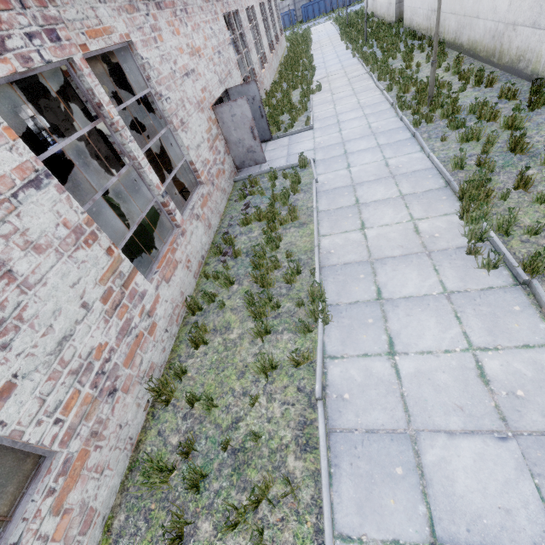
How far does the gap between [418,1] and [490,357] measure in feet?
73.3

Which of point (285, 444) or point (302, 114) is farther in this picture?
point (302, 114)

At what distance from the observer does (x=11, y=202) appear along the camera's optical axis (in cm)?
301

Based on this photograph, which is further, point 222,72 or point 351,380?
point 222,72

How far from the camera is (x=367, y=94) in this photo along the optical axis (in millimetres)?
12141

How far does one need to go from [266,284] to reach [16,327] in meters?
3.57

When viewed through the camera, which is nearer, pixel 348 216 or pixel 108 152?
pixel 348 216

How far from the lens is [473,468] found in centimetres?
288

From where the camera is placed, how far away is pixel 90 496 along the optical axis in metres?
3.39

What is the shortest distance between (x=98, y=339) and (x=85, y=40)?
4630 millimetres

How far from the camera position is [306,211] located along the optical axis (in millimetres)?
7156

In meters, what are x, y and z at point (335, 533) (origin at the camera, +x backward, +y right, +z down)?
(-2.86, 0.67, 2.74)

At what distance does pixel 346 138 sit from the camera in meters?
9.60

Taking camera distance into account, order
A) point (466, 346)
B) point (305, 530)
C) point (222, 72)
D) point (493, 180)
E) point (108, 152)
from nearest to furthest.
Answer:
point (305, 530), point (466, 346), point (493, 180), point (108, 152), point (222, 72)

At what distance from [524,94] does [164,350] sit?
12081mm

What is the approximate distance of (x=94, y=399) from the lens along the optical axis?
3605 mm

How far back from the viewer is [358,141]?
912 centimetres

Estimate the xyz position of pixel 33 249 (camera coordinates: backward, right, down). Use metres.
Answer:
(-3.15, -2.76, -0.27)

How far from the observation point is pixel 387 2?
2273 centimetres

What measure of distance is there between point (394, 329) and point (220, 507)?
3.32m

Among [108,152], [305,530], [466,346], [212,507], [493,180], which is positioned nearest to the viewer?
[305,530]

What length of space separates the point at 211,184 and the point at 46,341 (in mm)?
5914

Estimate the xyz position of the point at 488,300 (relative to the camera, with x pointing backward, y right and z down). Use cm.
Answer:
(-411, 326, 42)
